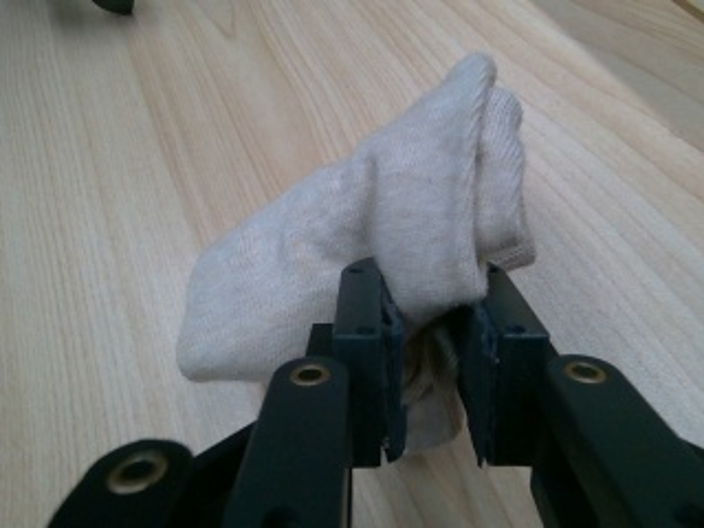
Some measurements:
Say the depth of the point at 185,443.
Approximately 130 mm.
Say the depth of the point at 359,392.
Approximately 72 mm.
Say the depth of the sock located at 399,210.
Approximately 86 mm.
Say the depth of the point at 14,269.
Approximately 168 mm.
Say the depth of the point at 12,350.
Approximately 153 mm.
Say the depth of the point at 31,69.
Approximately 217 mm.
